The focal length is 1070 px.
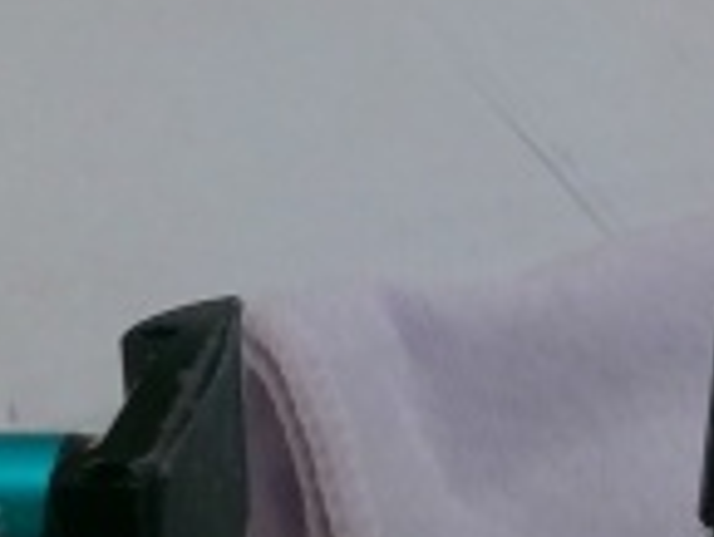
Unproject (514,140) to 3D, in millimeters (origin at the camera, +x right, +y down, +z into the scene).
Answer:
(34, -28, 235)

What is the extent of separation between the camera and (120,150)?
8.15 inches

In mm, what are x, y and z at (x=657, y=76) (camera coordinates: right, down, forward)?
(75, -47, 268)

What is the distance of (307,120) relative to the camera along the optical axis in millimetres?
225

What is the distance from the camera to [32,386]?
0.537ft

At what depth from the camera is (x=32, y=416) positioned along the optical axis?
6.29 inches

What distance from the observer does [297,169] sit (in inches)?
8.38

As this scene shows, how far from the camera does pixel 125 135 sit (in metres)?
0.21

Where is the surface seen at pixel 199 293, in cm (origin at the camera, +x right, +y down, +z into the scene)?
(-2.7, 0.4, 18.5)

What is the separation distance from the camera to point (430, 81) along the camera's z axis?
0.803 feet

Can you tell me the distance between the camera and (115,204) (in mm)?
196

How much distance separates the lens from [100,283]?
0.18m
